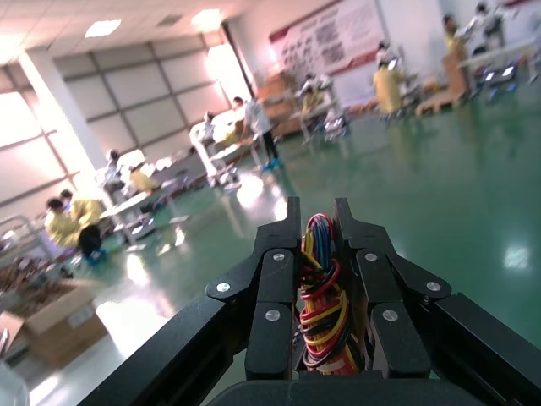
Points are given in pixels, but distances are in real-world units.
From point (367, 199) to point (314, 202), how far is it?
0.752 meters

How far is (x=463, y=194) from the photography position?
10.283ft

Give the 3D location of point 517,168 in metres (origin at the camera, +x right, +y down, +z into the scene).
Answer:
(2.243, -0.312, 3.196)

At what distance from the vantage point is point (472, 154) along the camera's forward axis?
3911mm

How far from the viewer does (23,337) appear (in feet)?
5.739

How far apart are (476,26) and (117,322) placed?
721.9 cm

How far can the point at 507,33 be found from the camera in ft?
20.690

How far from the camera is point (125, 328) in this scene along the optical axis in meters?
1.819

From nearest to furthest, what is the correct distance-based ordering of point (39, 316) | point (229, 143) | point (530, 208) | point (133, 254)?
1. point (39, 316)
2. point (530, 208)
3. point (133, 254)
4. point (229, 143)

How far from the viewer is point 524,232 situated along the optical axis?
2326 millimetres

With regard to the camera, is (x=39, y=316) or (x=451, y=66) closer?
(x=39, y=316)

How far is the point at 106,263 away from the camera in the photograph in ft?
17.930

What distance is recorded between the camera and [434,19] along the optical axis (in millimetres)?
6747

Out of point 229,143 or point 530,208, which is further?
point 229,143

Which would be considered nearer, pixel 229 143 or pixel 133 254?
pixel 133 254

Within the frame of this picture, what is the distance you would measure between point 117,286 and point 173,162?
155.19 inches

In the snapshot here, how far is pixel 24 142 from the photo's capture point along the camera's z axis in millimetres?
7111

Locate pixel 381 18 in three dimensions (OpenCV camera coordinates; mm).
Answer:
(2210, -3668, 7194)

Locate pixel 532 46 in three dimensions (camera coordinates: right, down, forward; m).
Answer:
(4.580, -2.750, 6.155)

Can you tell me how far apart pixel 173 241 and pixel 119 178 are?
6.506ft

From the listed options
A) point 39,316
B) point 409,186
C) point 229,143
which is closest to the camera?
point 39,316

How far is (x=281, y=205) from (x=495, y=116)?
3196mm

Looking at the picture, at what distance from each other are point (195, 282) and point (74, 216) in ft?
11.776
